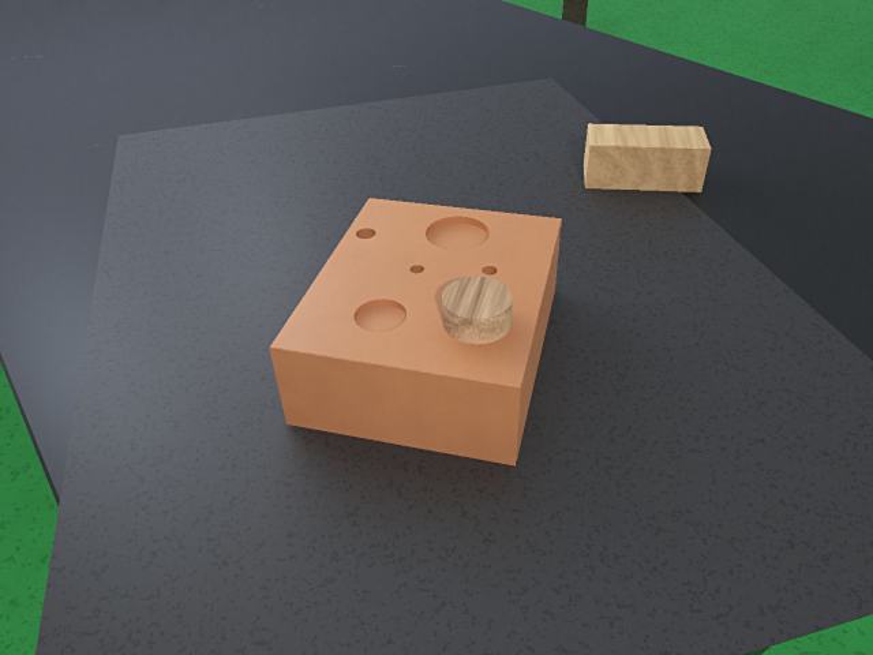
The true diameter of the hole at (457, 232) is 3.8 centimetres.
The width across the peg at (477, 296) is 3.5 centimetres.
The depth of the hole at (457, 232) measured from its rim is 0.5 centimetres.
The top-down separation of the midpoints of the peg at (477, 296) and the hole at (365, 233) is 10.7 centimetres.
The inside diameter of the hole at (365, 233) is 1.2 centimetres.
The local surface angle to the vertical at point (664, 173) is 0 degrees.
